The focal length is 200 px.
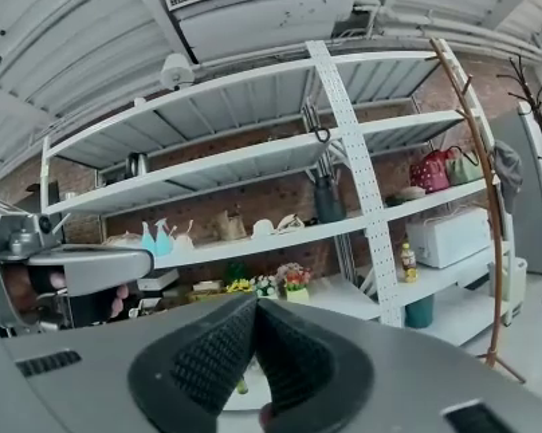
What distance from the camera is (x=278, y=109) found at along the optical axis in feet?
4.371

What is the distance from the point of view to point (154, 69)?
1614 millimetres

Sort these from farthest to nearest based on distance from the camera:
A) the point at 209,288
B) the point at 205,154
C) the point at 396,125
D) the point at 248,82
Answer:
the point at 205,154
the point at 209,288
the point at 248,82
the point at 396,125

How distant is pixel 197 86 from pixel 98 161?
1.206 metres

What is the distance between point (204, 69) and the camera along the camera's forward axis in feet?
4.676

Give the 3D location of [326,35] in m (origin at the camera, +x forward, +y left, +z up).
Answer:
(1.362, -0.508, 1.570)

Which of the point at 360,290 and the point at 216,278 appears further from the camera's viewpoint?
the point at 216,278

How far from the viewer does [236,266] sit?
49.38 inches

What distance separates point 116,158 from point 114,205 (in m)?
0.471

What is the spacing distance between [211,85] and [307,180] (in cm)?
95.1

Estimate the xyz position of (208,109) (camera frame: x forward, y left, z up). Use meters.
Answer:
(1.139, 0.391, 0.671)

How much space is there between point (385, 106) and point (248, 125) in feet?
3.925

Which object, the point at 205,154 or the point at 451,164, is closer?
the point at 451,164

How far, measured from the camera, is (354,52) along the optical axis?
1.543 meters

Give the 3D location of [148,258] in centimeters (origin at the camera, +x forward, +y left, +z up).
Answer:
(17.3, 11.5, -4.1)

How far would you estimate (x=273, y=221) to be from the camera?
1539mm

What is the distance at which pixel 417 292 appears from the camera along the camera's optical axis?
2.825ft

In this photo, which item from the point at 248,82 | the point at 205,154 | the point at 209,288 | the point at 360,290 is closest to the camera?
the point at 248,82

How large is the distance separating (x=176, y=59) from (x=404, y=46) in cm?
222.7

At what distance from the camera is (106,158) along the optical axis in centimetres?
136.4

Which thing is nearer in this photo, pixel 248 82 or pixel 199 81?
pixel 248 82

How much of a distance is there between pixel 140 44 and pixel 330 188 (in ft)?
6.792

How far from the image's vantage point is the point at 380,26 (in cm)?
124.7
